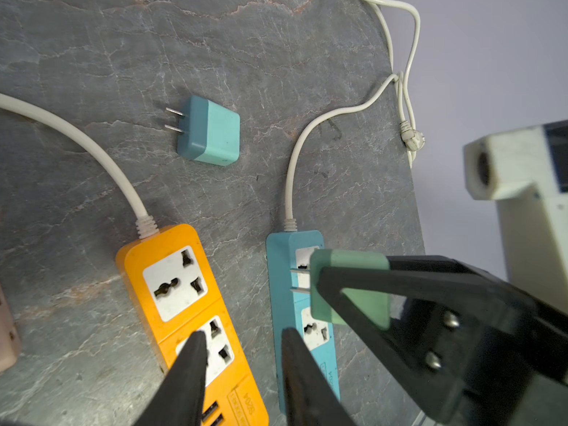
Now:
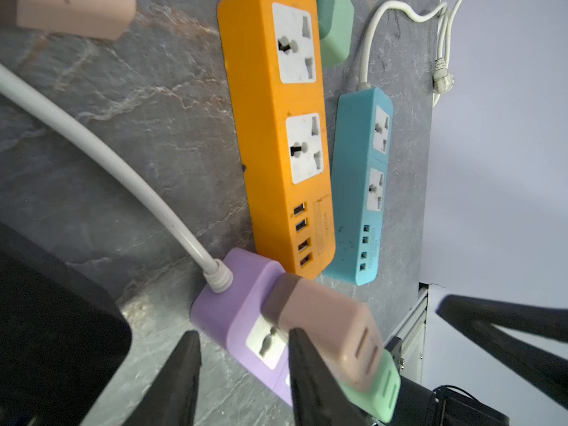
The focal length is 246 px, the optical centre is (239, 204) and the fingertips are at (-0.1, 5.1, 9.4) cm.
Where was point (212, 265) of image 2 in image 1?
out of view
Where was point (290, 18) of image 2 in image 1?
[166, 265]
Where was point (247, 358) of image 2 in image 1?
out of view
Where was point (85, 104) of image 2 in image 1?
[0, 407]
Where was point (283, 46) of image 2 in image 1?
[163, 289]
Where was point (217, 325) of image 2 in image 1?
out of view
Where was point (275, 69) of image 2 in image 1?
[155, 317]
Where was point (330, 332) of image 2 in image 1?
out of view
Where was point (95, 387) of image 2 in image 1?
out of view
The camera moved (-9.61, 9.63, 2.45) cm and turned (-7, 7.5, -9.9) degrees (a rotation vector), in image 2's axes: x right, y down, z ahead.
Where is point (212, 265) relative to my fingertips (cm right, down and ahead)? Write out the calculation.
Same point in image 1: out of view, so can't triangulate
Estimated depth ≈ 12.4 cm
Right of the camera ≈ -1.4 cm
Down from the camera ≈ 2.9 cm
From the fingertips = (right, down, depth) − fingertips = (-1.4, 2.9, 12.4) − (-0.1, 5.1, 9.4) = (-1.3, -2.2, 3.0) cm
Is that point where the fingertips would close? no
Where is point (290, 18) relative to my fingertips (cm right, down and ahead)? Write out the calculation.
Same point in image 1: (166, 265)
Lens distortion: small
Corrected for the turn = (166, 265) rotated by (7, -7.5, 9.9) degrees = (124, 220)
Disparity in y = 220 − 18 = 202 px
Pixels from centre = 220 − 204 = 16 px
Depth = (focal length × move down − pixels from centre × move ahead) ÷ disparity = (246 × 9.63 − 16 × 2.45) ÷ 202 = (2368.98 − 39.2) ÷ 202 = 2329.78 ÷ 202 = 11.5 cm
Right of the camera ≈ 2.4 cm
Down from the camera ≈ -8.2 cm
From the fingertips = (right, down, depth) − fingertips = (2.4, -8.2, 11.5) − (-0.1, 5.1, 9.4) = (2.5, -13.3, 2.1) cm
Is that point where the fingertips would close? no
